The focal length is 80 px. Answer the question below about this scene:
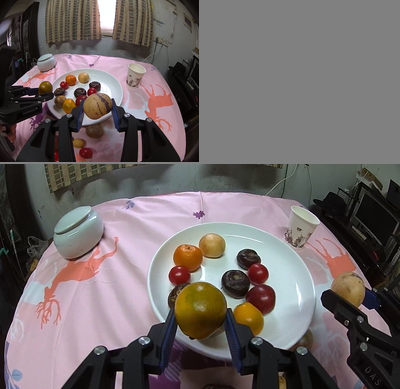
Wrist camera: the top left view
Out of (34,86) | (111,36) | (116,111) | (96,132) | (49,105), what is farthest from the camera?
(111,36)

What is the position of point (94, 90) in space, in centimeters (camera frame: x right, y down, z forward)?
(-1.3, 3.0, 23.6)

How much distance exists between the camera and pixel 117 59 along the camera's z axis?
487 mm

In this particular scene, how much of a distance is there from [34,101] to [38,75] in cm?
38.4

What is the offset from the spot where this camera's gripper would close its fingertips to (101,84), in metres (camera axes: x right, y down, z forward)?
(0.009, -0.024, 0.169)

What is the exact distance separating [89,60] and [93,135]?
420 mm

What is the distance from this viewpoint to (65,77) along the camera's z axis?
0.996 feet

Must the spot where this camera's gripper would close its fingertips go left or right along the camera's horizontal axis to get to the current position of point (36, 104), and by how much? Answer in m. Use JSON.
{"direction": "left", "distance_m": 0.091}

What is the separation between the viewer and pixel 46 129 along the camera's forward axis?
0.05 metres

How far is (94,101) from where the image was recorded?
91mm

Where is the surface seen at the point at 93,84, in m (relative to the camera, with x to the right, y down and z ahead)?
(-0.019, 0.011, 0.266)

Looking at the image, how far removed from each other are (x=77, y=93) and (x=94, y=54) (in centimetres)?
88.5

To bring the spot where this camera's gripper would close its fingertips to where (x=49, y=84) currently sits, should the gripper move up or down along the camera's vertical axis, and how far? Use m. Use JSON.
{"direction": "up", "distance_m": 0.029}

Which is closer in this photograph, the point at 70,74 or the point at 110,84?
the point at 110,84

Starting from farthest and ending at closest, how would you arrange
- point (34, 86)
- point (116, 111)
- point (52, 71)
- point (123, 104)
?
1. point (52, 71)
2. point (34, 86)
3. point (123, 104)
4. point (116, 111)

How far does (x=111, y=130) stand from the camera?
0.540 ft

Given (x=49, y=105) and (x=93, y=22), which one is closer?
(x=49, y=105)

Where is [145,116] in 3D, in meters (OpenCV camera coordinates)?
(0.139, 0.105, 0.179)

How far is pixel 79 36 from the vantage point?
2.431ft

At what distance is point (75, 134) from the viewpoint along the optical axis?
155mm

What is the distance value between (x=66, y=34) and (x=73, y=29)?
6.48 inches

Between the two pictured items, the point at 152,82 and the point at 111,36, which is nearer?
the point at 152,82

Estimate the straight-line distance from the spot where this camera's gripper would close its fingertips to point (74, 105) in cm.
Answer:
8.8

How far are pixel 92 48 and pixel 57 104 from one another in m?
0.93

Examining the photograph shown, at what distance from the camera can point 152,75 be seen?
13.57 inches

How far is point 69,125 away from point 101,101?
0.05 meters

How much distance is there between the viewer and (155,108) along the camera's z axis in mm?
190
